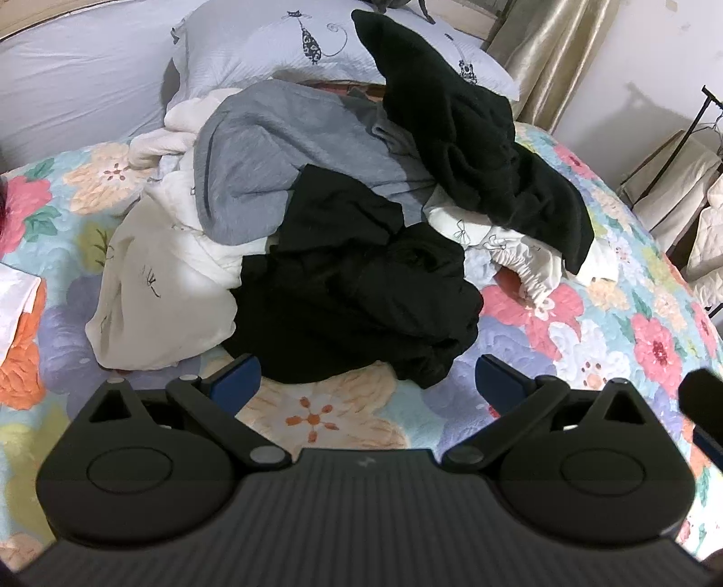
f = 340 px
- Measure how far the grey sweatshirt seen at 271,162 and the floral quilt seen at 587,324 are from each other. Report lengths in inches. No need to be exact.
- Around 16 inches
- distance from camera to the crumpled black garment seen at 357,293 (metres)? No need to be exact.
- Around 0.23 metres
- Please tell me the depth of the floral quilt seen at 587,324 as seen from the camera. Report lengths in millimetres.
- Around 365 millimetres
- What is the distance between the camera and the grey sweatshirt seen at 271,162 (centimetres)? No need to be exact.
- Around 24 centimetres
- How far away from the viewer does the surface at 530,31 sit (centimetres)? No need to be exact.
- Around 73 centimetres
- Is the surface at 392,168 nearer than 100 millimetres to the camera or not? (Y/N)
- N
